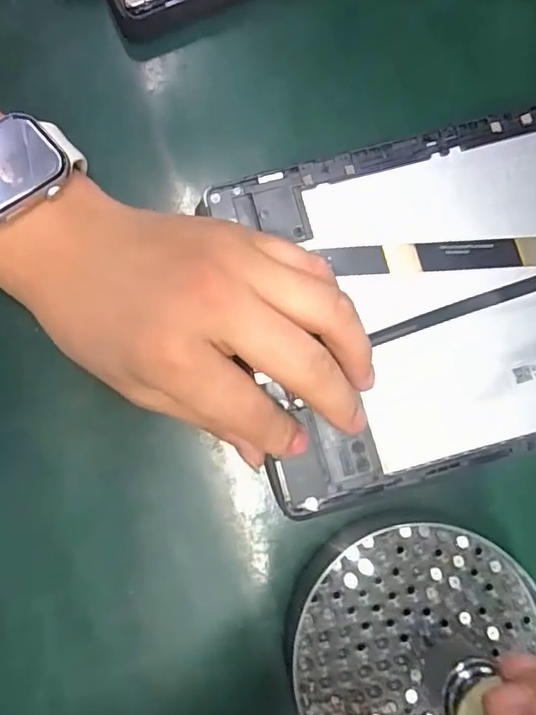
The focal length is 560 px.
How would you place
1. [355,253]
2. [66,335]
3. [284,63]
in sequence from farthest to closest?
[284,63] > [355,253] > [66,335]

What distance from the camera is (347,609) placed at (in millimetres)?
283

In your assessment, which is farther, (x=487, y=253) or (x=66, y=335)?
(x=487, y=253)

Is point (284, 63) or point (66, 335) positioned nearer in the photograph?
point (66, 335)

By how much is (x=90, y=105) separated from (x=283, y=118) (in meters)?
0.112

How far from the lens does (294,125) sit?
315 millimetres

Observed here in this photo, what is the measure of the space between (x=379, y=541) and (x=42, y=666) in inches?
6.52

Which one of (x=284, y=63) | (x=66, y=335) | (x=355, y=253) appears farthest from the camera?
(x=284, y=63)

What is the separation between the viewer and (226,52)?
27.9 centimetres

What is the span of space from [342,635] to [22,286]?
208 millimetres

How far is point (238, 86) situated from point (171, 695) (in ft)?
1.003

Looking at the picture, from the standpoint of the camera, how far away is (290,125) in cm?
31.5

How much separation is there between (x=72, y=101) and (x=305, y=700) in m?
0.307

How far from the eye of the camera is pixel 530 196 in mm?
266

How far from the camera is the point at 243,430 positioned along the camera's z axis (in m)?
0.226

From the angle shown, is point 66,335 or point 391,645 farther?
point 391,645

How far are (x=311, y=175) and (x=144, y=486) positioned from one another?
0.169 m

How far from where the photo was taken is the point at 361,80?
0.302 meters

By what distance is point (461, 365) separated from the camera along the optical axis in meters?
0.269

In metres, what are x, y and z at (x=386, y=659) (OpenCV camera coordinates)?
(0.049, 0.126, 0.285)

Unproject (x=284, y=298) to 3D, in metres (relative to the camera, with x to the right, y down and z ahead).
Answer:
(0.005, -0.024, 0.213)

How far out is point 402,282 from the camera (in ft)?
0.866

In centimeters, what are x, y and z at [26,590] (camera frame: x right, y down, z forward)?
(-11.4, 10.4, 27.8)
